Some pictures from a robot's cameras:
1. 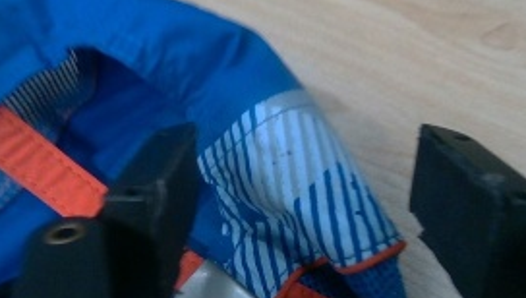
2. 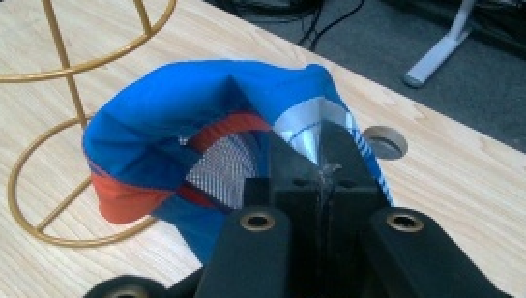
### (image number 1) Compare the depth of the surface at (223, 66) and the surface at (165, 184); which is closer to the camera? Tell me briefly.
The surface at (165, 184) is the nearer one.

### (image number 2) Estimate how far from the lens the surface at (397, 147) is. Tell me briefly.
I'd say 44.4 centimetres.

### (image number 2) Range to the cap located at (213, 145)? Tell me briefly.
14.8 centimetres from the camera.

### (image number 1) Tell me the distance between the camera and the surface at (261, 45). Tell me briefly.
It's 11.1 centimetres away.

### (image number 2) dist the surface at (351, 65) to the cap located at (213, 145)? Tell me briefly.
I get 146.6 centimetres.

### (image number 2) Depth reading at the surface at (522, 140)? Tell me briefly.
Roughly 133.1 centimetres from the viewpoint.

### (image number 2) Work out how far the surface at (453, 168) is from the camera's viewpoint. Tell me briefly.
Roughly 42.8 centimetres from the viewpoint.

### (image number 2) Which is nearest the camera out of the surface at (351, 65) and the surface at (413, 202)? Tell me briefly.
Looks like the surface at (413, 202).

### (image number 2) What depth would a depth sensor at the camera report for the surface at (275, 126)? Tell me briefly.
It's roughly 10.7 centimetres from the lens.

